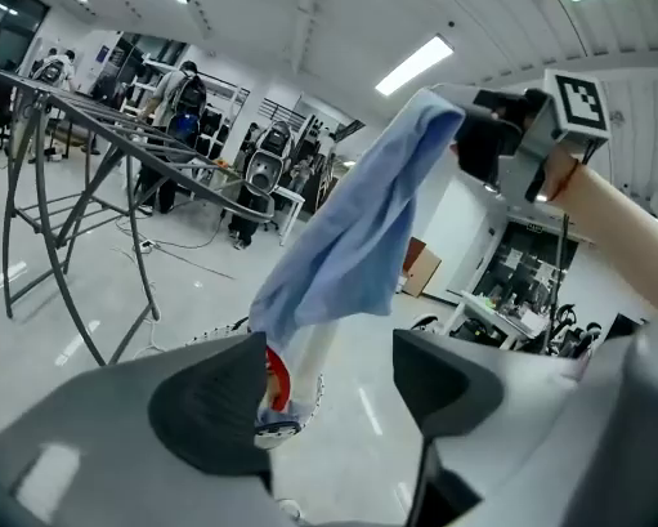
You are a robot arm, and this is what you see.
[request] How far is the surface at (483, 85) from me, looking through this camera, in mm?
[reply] 1205mm
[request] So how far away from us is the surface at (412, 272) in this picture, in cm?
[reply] 341.8cm
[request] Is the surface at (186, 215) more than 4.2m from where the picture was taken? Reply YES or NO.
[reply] NO
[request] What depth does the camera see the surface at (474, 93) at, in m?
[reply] 0.115m
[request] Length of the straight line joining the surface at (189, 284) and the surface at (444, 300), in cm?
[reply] 494.8cm
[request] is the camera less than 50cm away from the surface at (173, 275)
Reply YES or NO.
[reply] NO
